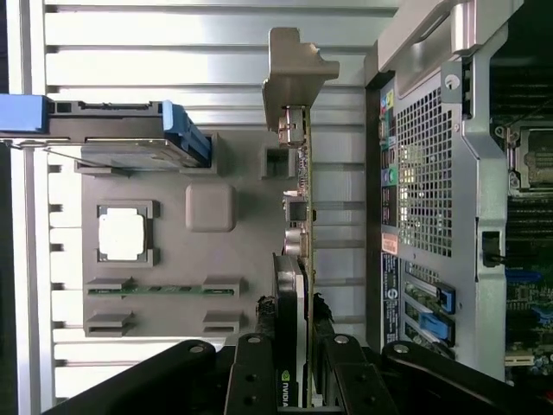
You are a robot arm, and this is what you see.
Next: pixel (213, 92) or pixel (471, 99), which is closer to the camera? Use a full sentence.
Comparing how far pixel (213, 92) and pixel (471, 99) are from the camera, the nearer is pixel (471, 99).
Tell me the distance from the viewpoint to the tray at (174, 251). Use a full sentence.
The depth of the tray at (174, 251) is 341 mm.
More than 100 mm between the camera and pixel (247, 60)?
Yes
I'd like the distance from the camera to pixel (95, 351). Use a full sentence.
The camera depth at pixel (95, 351) is 349 mm.
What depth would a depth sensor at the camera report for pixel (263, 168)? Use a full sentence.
Looking through the camera, pixel (263, 168) is about 302 mm away.
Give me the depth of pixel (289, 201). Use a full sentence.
The picture puts pixel (289, 201) at a depth of 152 mm.
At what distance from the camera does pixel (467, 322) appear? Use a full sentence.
Seen from the camera, pixel (467, 322) lies at a depth of 193 mm.
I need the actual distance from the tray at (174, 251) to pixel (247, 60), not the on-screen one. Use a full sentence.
From the tray at (174, 251) to pixel (247, 60) it is 207 mm.
